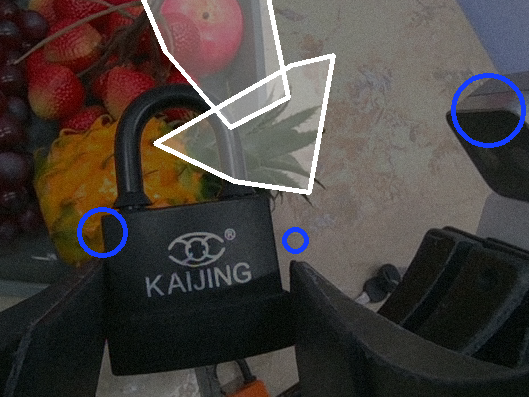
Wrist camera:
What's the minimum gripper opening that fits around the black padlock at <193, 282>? 2.0 in
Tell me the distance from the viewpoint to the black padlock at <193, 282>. 5.1 in
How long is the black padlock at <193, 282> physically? 3.4 in
